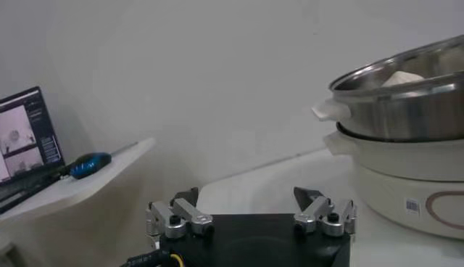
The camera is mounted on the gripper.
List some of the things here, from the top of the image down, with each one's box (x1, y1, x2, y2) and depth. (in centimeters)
- stainless steel steamer pot: [313, 36, 464, 142]; 25.8 cm
- white electric cooker: [313, 36, 464, 239]; 28.3 cm
- black laptop: [0, 87, 65, 214]; 69.5 cm
- blue computer mouse: [70, 152, 112, 179]; 47.0 cm

